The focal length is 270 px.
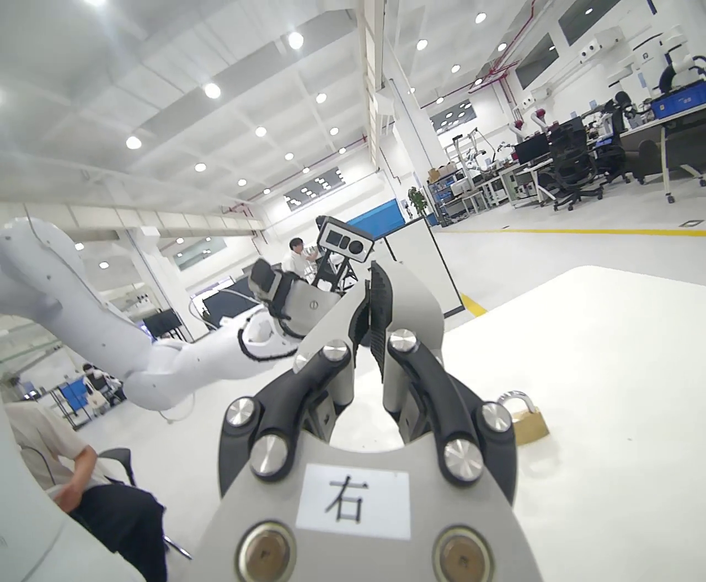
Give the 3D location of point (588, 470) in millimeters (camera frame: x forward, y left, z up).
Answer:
(216, -209, -175)

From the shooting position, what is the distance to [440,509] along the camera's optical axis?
0.054 metres

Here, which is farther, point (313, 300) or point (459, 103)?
point (459, 103)

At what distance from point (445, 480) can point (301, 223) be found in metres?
7.489

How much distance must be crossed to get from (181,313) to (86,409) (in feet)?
8.880

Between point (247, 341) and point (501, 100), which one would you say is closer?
point (247, 341)

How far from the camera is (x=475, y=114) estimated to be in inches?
253.27

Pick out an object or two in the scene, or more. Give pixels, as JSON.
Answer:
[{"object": "silver arched shackle", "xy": [525, 397]}]

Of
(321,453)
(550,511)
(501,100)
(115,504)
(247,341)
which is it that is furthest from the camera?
(501,100)

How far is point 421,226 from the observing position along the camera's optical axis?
2249mm

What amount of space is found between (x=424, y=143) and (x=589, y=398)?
22.402ft

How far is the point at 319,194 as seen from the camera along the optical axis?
22.983 feet

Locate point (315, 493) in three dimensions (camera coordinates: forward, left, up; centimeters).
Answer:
(6.0, 1.0, -5.2)

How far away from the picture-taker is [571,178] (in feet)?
11.912

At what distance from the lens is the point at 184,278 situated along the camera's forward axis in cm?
644.8

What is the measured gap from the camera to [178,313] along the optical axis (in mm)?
5671

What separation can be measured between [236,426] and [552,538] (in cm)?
27.6

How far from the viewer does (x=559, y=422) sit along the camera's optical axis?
273mm
